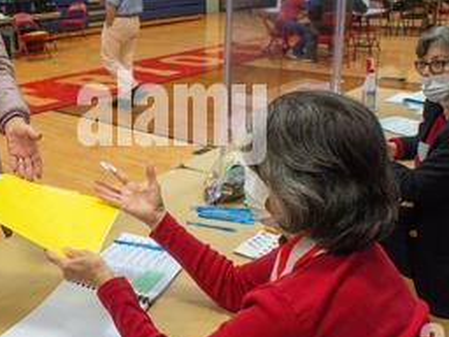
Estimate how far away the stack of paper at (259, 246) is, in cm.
155.2
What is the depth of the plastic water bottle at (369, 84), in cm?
294.5
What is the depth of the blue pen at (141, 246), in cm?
157.4
